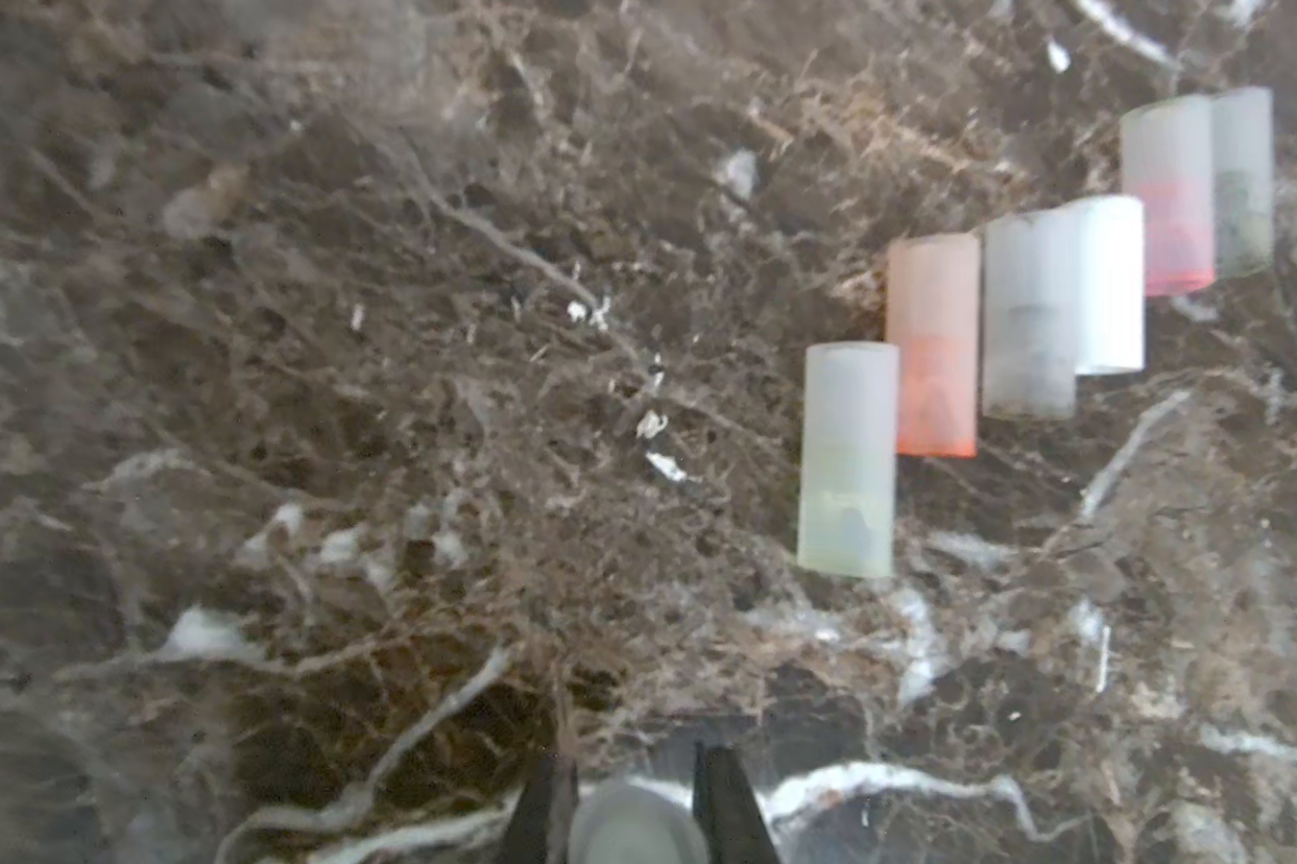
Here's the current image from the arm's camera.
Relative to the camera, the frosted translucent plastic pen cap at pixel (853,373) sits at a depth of 0.117 meters.
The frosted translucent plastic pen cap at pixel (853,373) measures 0.015 meters across.
